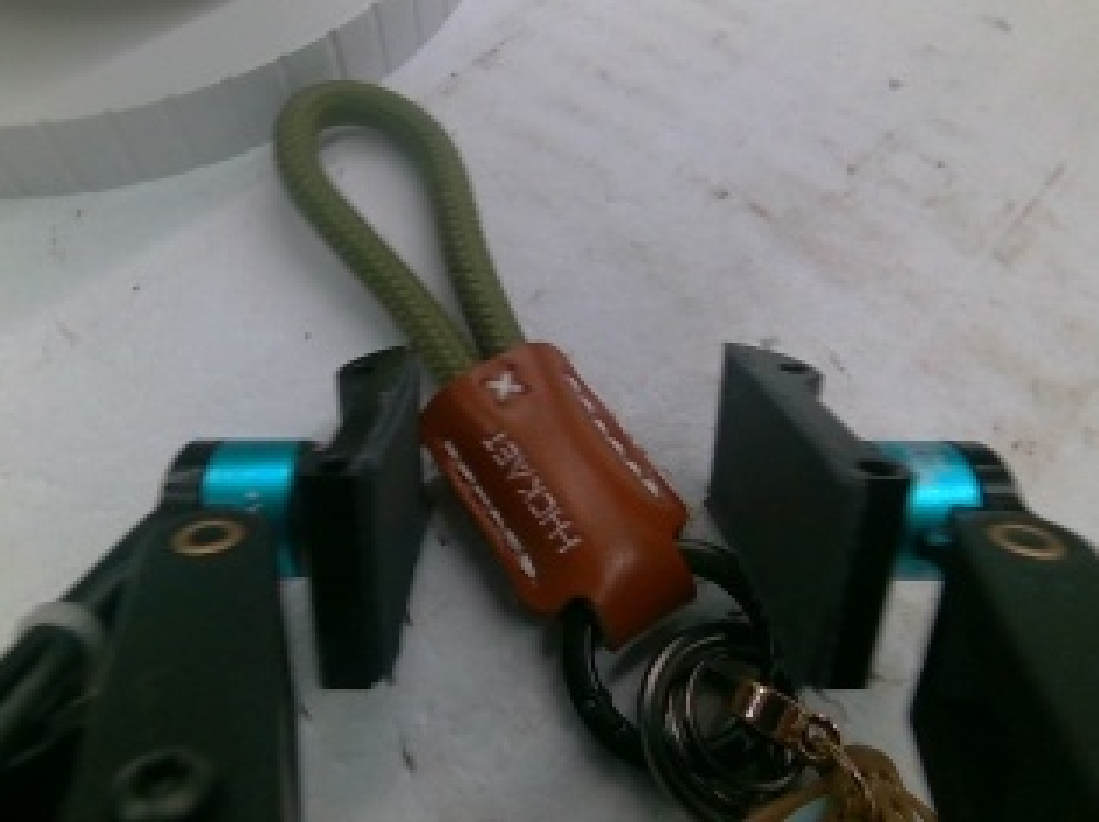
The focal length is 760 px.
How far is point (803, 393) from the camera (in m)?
0.085
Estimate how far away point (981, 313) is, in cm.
12.4
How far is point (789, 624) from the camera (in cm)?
8.0
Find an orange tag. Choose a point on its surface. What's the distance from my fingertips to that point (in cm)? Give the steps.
Where the fingertips would meet: pixel (573, 445), depth ~ 11.2 cm
Orange tag: pixel (579, 512), depth ~ 9.3 cm
Ahead = object depth - fingertip depth = 9.3 - 11.2 = -1.9 cm
Right of the fingertips ~ -0.1 cm
Down from the fingertips ~ 0.7 cm
Distance = sqrt(ahead**2 + right**2 + down**2) = sqrt((-1.9)**2 + (-0.1)**2 + 0.7**2) = 2.0 cm
